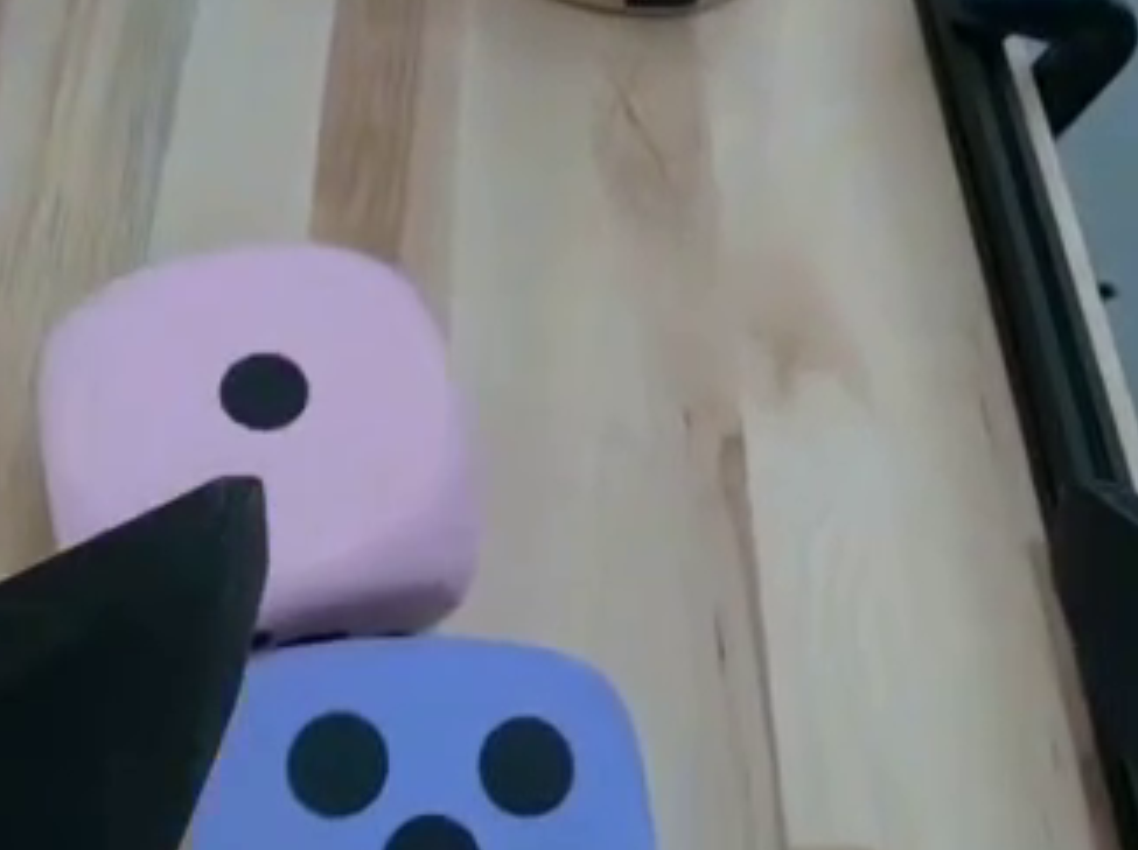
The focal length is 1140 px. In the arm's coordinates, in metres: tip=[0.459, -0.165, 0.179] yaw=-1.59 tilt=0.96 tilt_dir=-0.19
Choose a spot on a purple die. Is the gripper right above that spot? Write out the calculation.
Purple die: at (421, 827)
Where the gripper would land: (472, 762)
Error right in the image ≈ -0.009 m
Error up in the image ≈ -0.011 m
Image right, in the arm's axes = (cos(yaw), sin(yaw)) = (cos(-1.59), sin(-1.59)) = (-0.019, -1.000)
Image up, in the arm's axes = (-sin(yaw), cos(yaw)) = (1.000, -0.019)
Move = error right × image right + error up × image up = -0.009 × (-0.019, -1.000) + (-0.011) × (1.000, -0.019) = (-0.011, 0.009) m
Goal = tip + move = (0.459, -0.165) + (-0.011, 0.009) = (0.448, -0.156) m
Length of the move = √((-0.011)² + 0.009²) = 0.014 m
Lined up (within 0.02 m)? 0.014 < 0.02, so yes
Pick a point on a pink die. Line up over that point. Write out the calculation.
Pink die: at (250, 362)
Where the gripper would land: (472, 762)
Error right in the image ≈ -0.048 m
Error up in the image ≈ 0.073 m
Image right, in the arm's axes = (cos(yaw), sin(yaw)) = (cos(-1.59), sin(-1.59)) = (-0.019, -1.000)
Image up, in the arm's axes = (-sin(yaw), cos(yaw)) = (1.000, -0.019)
Move = error right × image right + error up × image up = -0.048 × (-0.019, -1.000) + 0.073 × (1.000, -0.019) = (0.074, 0.047) m
Goal = tip + move = (0.459, -0.165) + (0.074, 0.047) = (0.533, -0.118) m
Length of the move = √(0.074² + 0.047²) = 0.088 m
Lined up before moving (within 0.02 m)? 0.088 ≥ 0.02, so no
